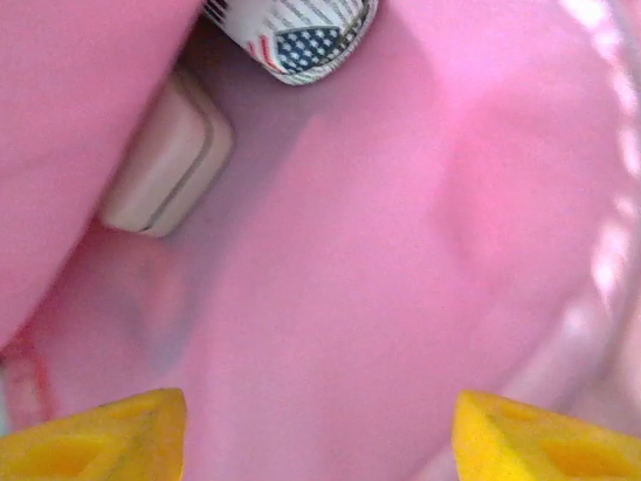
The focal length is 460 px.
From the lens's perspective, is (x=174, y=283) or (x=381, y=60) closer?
(x=381, y=60)

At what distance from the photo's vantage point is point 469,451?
8.5cm

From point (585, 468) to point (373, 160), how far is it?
0.400 feet

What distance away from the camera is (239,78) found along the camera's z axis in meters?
0.218

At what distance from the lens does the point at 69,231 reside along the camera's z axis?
0.578 ft

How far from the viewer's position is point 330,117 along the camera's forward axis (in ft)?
0.609

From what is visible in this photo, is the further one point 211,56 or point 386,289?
point 211,56

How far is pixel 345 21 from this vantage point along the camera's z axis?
17.5cm

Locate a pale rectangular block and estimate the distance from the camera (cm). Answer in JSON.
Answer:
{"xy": [170, 156], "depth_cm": 18.7}

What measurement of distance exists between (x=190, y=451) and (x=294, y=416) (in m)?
0.059

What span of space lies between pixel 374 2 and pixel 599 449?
0.545 feet

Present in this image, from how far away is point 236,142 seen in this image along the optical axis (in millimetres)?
211

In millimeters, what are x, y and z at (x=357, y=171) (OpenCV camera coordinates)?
(14, -26, 175)

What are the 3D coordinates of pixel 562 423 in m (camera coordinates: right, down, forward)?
(0.040, 0.030, 0.075)

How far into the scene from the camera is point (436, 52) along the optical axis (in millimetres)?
164

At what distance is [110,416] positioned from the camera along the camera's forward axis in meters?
0.077
